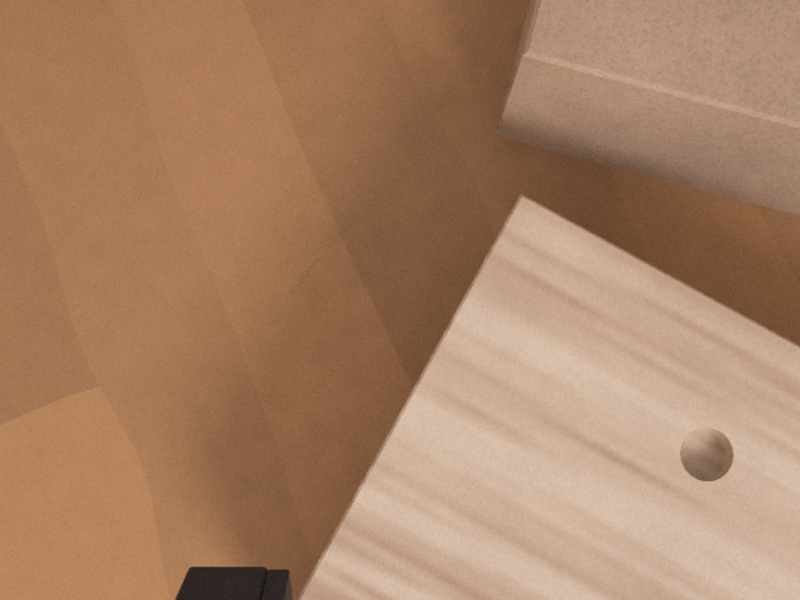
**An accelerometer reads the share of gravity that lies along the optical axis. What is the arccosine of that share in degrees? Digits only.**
8

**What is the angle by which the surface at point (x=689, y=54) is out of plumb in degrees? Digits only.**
90

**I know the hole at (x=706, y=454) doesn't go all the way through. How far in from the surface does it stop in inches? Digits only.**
0.2

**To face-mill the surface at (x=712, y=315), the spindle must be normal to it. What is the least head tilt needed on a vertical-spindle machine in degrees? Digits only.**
0

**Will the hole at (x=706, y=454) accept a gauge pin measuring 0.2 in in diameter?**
yep

